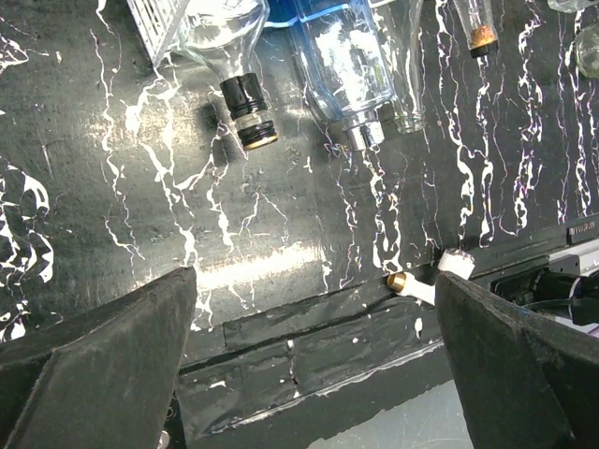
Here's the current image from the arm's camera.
For the next grasp on the blue bottle @ column 334, row 32, shift left or shift right? right
What advance is still needed to bring the fingertips level with the blue bottle @ column 334, row 32? around 24.6 cm
